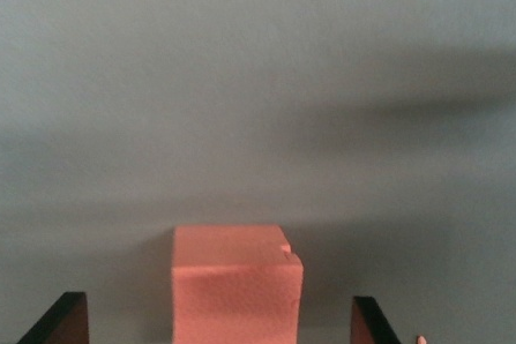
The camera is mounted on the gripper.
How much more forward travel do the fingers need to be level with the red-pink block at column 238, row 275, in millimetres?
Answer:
Still 30 mm.
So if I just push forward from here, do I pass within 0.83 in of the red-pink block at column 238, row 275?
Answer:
Yes.
